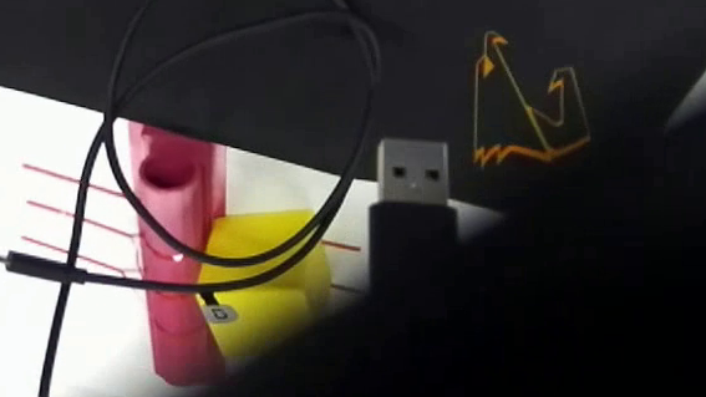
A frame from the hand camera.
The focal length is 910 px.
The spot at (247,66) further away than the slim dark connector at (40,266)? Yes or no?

No.

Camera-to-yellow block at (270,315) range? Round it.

Approximately 43 centimetres.

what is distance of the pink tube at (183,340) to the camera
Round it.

Approximately 47 centimetres.

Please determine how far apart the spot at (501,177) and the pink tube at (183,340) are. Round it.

Approximately 19 centimetres.

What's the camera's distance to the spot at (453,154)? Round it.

Approximately 39 centimetres.

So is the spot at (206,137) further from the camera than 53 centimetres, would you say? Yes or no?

No.

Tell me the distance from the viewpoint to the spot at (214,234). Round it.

Approximately 42 centimetres.

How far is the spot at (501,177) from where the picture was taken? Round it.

Approximately 40 centimetres.

